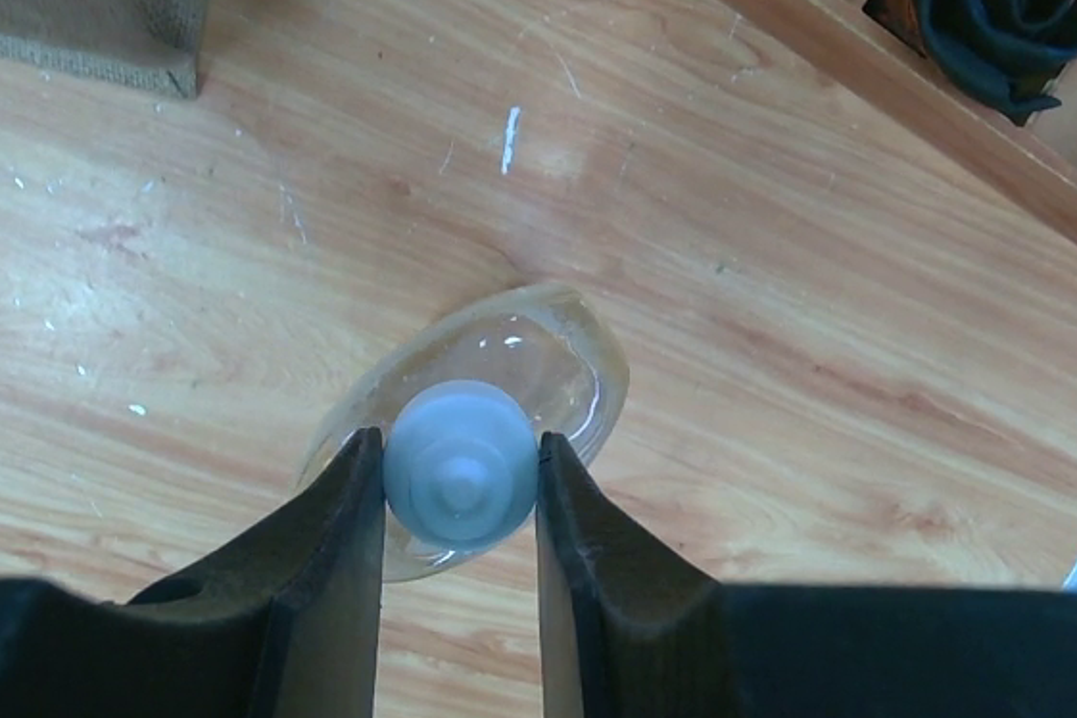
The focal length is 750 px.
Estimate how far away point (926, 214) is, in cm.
33.4
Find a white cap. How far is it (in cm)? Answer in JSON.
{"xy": [461, 444], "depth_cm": 13.4}
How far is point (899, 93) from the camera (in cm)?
29.0
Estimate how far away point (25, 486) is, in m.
0.307
